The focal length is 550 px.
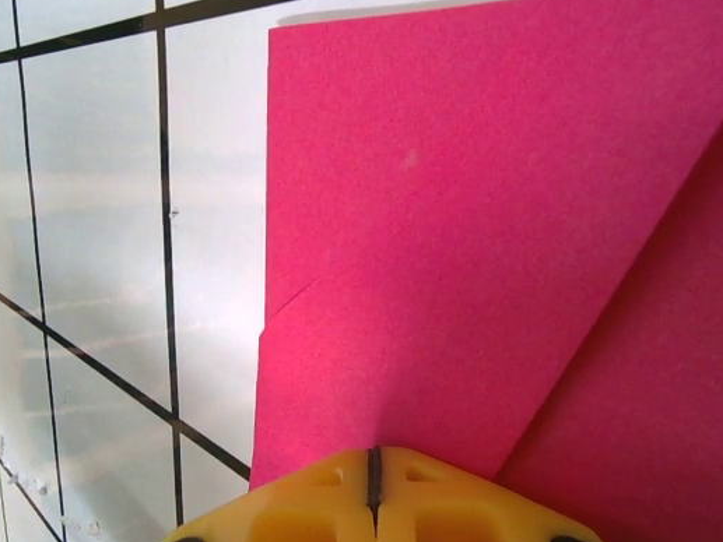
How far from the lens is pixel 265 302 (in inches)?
4.33

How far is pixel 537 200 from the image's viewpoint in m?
0.068

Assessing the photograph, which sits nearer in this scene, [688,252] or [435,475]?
[688,252]

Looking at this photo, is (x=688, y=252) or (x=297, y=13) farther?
(x=297, y=13)

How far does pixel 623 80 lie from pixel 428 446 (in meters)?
0.058

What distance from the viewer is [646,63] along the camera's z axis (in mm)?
58

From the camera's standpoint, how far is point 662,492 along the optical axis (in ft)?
0.210

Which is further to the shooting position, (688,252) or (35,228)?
(35,228)

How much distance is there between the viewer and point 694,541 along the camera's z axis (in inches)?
2.47

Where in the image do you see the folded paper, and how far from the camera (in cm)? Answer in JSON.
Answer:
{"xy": [477, 214], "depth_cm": 7.4}

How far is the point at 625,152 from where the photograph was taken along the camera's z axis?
0.199ft

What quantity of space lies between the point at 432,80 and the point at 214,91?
5.7cm

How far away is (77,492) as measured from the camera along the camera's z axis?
0.213 metres

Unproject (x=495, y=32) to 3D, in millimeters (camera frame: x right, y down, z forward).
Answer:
(17, -29, 68)

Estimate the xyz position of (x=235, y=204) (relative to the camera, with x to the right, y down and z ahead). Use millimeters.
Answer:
(-26, -14, 114)

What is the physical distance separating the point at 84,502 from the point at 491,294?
200 millimetres

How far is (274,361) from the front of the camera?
109mm

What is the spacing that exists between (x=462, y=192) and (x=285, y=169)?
1.45 inches
